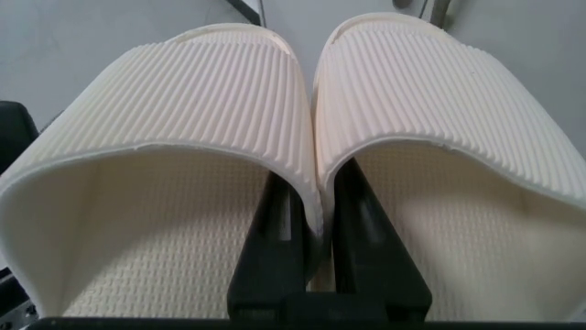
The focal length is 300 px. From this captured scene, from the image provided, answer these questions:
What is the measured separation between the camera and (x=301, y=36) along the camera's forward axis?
0.444m

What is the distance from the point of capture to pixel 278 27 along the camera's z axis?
0.487 m

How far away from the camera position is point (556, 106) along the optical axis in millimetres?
216

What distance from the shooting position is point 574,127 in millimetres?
213

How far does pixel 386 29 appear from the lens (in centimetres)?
14.9

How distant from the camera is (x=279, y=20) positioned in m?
0.470
